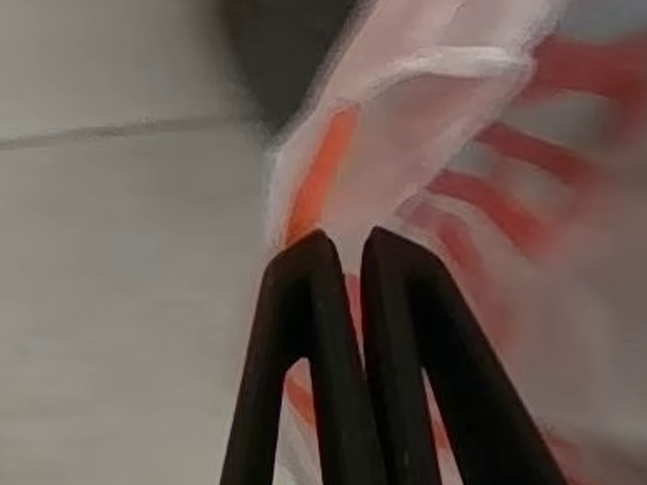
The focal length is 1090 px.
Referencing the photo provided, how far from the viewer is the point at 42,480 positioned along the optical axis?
1.273 ft

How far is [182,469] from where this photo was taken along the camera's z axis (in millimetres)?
409

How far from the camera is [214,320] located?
39.6 cm

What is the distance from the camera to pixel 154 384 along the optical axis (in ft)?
1.291

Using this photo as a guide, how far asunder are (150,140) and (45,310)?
0.069 metres

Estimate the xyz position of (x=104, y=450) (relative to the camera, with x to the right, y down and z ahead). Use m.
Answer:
(-0.081, 0.077, 0.394)

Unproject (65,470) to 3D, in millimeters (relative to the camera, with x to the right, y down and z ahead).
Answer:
(-95, 84, 390)

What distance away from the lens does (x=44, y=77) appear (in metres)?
0.343

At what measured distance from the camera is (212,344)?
39.8 centimetres

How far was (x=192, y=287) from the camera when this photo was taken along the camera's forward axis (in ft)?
1.268

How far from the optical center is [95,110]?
353 millimetres

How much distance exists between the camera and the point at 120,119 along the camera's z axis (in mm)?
357

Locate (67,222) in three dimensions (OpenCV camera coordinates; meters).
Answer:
(-0.086, -0.007, 0.361)
